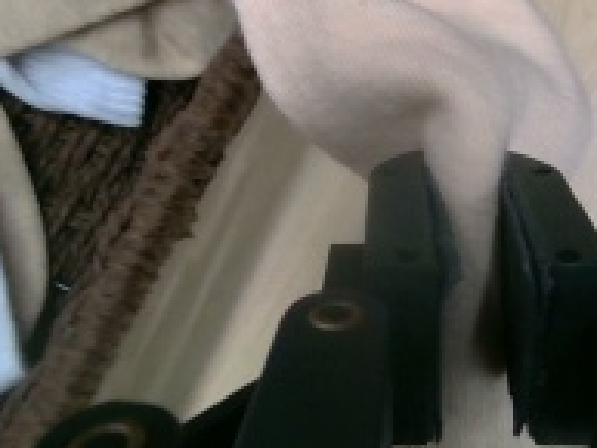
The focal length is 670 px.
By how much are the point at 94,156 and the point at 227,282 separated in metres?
0.061

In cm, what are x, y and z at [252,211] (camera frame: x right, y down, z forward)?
(-1.5, -0.5, 24.2)

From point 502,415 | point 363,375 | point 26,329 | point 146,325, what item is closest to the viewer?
point 363,375

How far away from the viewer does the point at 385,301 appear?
0.255ft

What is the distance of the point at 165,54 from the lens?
218 millimetres

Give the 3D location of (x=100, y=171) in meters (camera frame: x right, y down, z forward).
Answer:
(-0.063, -0.018, 0.229)

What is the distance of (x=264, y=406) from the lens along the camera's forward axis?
6.1cm

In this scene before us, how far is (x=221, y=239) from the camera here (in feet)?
0.790

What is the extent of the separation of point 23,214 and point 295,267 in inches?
3.47

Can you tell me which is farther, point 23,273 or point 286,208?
point 286,208

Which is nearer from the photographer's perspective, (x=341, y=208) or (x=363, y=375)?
(x=363, y=375)

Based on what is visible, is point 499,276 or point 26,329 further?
point 26,329

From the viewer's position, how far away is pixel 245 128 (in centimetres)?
24.3

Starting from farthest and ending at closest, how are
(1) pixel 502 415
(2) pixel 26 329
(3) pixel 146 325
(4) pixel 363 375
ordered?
(3) pixel 146 325 → (2) pixel 26 329 → (1) pixel 502 415 → (4) pixel 363 375

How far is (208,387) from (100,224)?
6.6 centimetres

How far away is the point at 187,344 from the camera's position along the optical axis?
238 mm

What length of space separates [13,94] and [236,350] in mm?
109

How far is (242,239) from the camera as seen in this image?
0.242 metres

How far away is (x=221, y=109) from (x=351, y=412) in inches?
3.10

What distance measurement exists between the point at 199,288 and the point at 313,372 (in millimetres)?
179

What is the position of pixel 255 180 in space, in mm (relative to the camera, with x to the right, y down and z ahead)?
(-14, -16, 243)

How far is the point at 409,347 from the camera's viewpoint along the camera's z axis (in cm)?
7.8

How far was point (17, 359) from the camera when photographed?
20.2 cm
